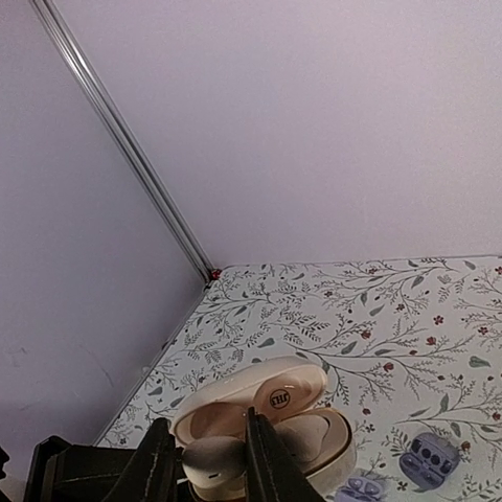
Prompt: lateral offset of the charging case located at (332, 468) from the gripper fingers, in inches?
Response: 1.4 in right.

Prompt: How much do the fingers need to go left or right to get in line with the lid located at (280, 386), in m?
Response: 0.022 m right.

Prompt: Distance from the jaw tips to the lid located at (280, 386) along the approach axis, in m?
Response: 0.013 m.

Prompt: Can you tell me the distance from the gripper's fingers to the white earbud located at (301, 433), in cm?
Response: 2.8 cm.

